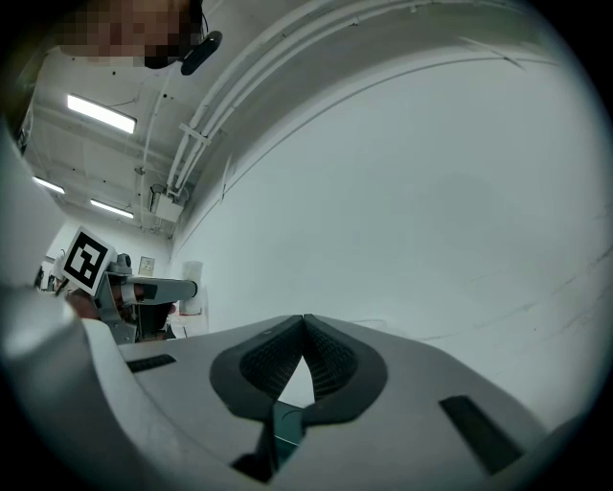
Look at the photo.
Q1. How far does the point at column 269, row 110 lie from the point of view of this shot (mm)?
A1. ~1363 mm.

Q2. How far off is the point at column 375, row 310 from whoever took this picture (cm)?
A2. ~33.7 cm.

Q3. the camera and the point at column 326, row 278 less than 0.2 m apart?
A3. No.

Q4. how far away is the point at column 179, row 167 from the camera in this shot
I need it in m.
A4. ~1.700 m.

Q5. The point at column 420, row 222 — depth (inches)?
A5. ~12.6 in.

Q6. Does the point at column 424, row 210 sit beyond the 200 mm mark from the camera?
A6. Yes.

